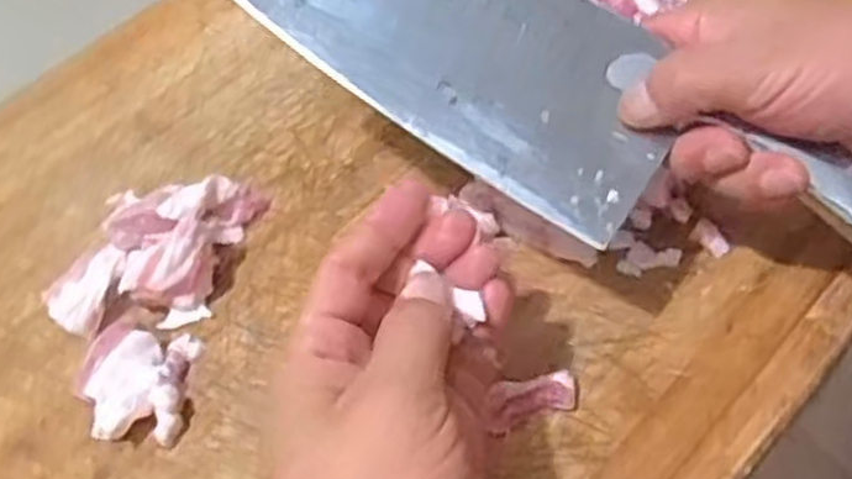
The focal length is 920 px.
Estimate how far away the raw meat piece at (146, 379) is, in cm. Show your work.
Opposite edges: (132, 312), (103, 441)
True size: about 5.5 cm
Size in the image = sqrt((132 - 103)^2 + (441 - 312)^2) = 132 px
Distance from the camera = focal length * true size / size in the image = 920 * 5.5 / 132 = 38.3 cm
